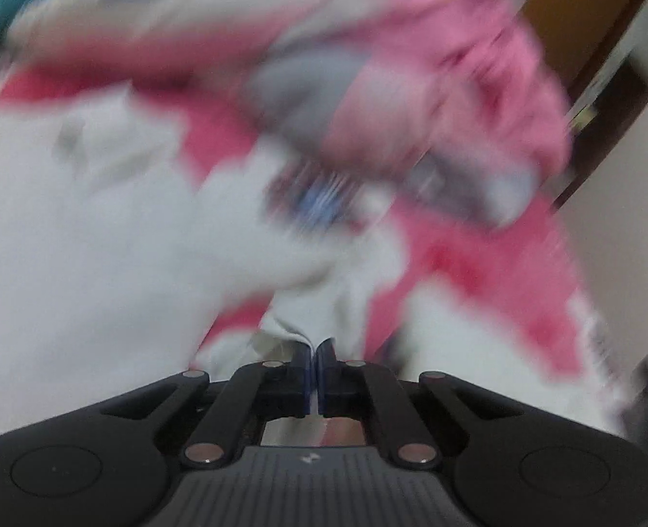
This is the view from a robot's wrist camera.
- From where this photo was taken, how far away is the point at (386, 424)?
- Looks like 6.7 centimeters.
- From where this photo was taken, how far away is the point at (356, 190)?
- Looks like 45.8 centimeters.
- From where this photo was taken, how far away is the point at (454, 231)?
- Looks like 50.4 centimeters.
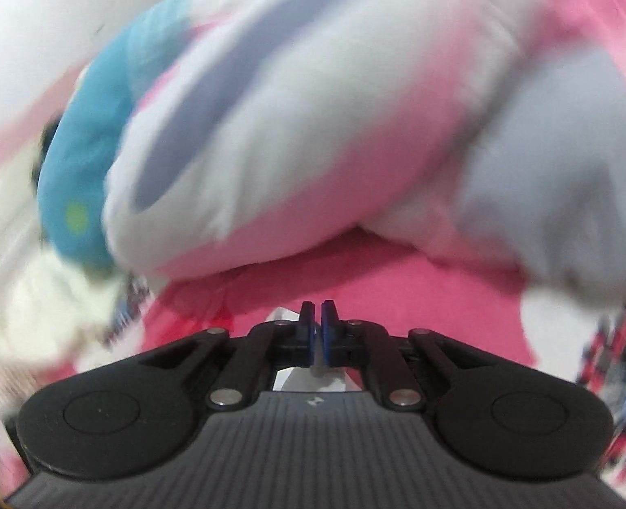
- From where this photo was taken, how far away is the point at (407, 379)?
- Looks like 6.8 centimeters.
- From where this photo was taken, how far away is the point at (63, 317)?
- Looks like 36.2 centimeters.
- From where this photo was taken, how far away is the point at (527, 396)?
- Looks like 5.3 centimeters.
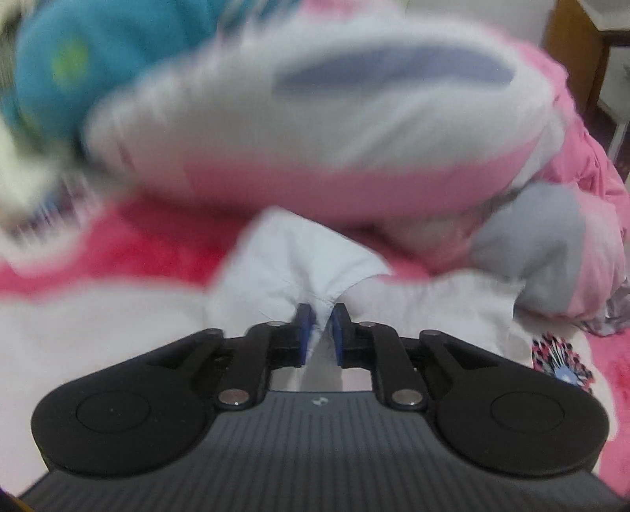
- From where this photo was taken, how far away is the point at (415, 352)?
- Looks like 8.3 centimeters.
- From where this photo was taken, how far away is the point at (475, 179)?
- Looks like 23.7 centimeters.
- From where this photo was taken, how far away is the point at (67, 248)?
- Looks like 18.6 centimeters.
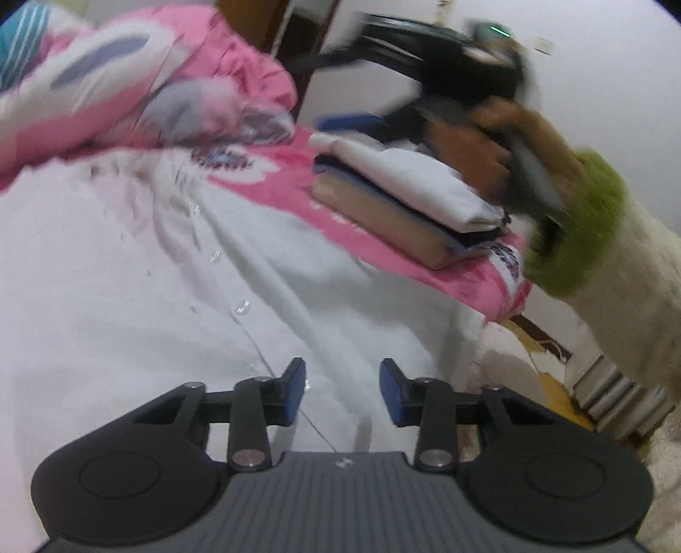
- From where this photo was taken, how far away is the point at (224, 362)?
- Looks like 20.0 centimeters.
- From where this photo was taken, how far away is the point at (271, 359)?
- Looks like 21.5 centimeters.
- From where this photo was taken, how far away is the point at (169, 461)?
- Looks like 5.5 centimeters.
